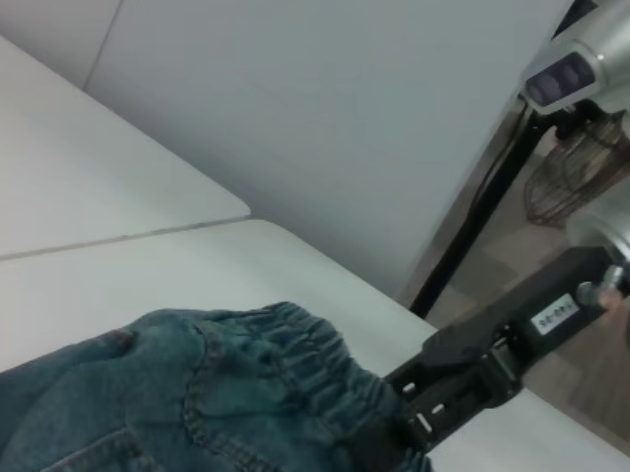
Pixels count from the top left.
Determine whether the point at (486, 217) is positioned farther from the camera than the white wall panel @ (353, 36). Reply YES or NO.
YES.
